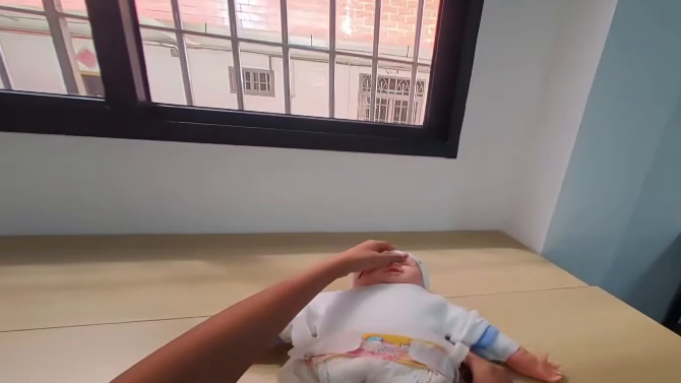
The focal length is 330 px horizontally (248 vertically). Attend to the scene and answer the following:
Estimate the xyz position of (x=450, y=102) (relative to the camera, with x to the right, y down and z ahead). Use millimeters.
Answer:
(279, -304, 830)

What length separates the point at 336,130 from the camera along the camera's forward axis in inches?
34.43

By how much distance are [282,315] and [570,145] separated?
0.734 m

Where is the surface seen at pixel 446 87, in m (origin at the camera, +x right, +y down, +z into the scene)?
(0.264, -0.350, 0.821)

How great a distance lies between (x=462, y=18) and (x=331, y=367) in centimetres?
93.4

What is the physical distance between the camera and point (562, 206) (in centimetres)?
71.1

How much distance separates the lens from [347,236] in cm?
97.2

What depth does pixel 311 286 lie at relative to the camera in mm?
345

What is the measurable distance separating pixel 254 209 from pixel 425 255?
0.475 metres

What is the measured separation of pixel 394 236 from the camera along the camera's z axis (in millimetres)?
940

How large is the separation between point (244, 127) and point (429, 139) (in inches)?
17.35

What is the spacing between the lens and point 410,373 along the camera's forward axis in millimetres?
279

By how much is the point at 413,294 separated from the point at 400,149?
0.569m

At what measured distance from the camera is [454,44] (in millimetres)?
789

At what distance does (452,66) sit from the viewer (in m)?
0.801

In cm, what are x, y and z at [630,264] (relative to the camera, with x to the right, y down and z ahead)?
(88.7, 30.0, 82.6)

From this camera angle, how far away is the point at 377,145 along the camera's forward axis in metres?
0.880
